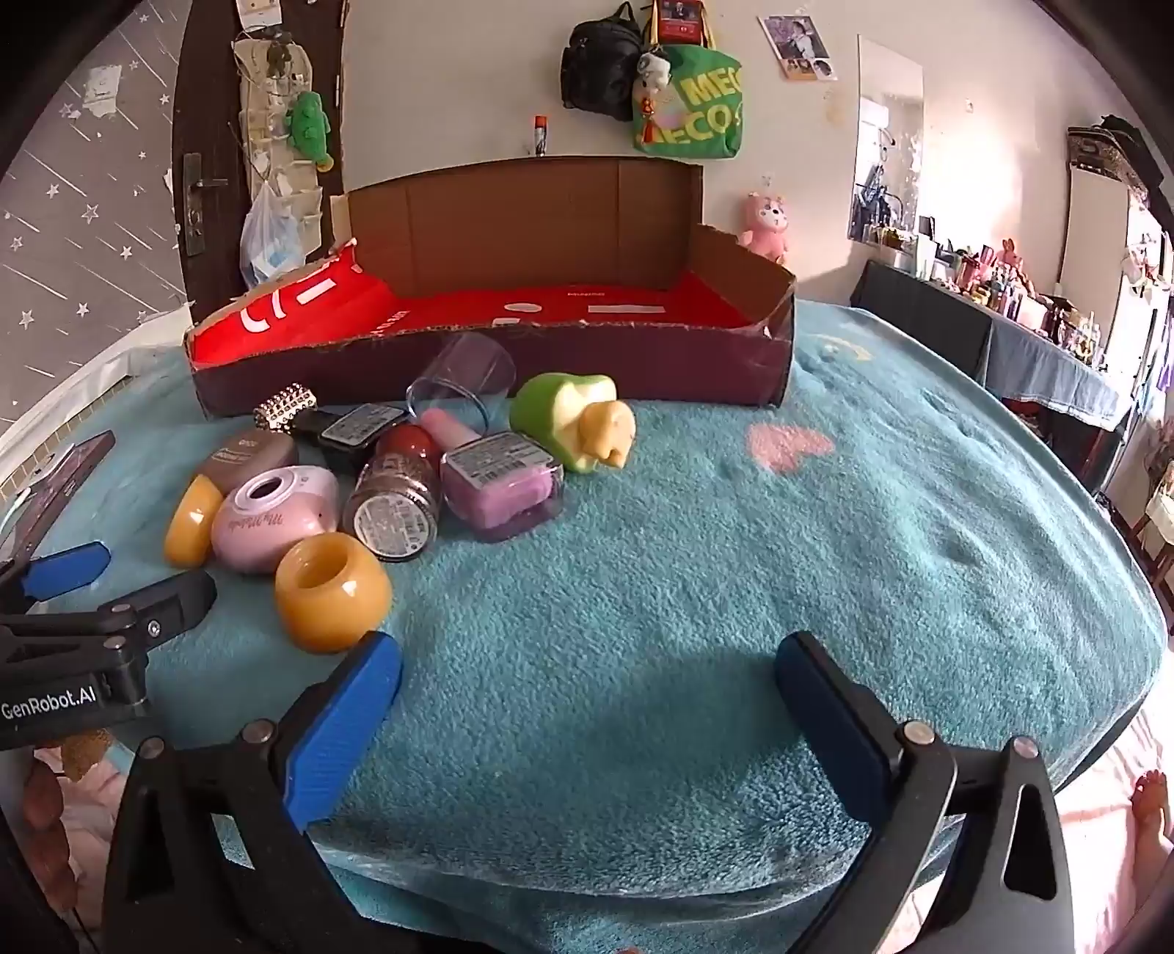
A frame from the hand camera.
> In this image, is the green apple-shaped toy at (x=572, y=415) narrower than 4.6 centimeters? Format: JSON
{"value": true}
> How far does the pink round case at (x=279, y=508) sit from the green apple-shaped toy at (x=572, y=415) (cm)? Format: JSON
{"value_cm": 10.5}
> Report the longest visible dimension of the green apple-shaped toy at (x=572, y=415). Give it in cm. Format: JSON
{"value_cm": 4.8}
> Say the depth of the pink round case at (x=279, y=508). Give it in cm. Format: JSON
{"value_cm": 12.2}
